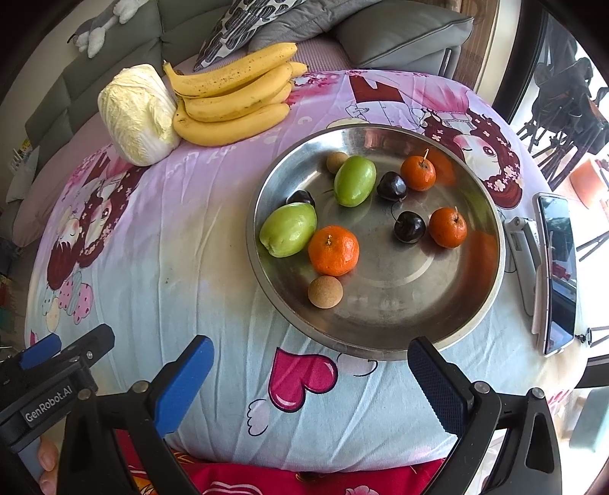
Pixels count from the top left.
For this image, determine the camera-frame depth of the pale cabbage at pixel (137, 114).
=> 7.5 inches
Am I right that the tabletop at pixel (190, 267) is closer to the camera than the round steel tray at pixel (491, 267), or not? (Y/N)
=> N
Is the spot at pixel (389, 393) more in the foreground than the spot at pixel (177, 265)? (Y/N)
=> Y
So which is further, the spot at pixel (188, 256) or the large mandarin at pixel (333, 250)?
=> the spot at pixel (188, 256)
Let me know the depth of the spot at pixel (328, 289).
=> 7.1 inches
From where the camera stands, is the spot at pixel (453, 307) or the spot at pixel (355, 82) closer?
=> the spot at pixel (453, 307)
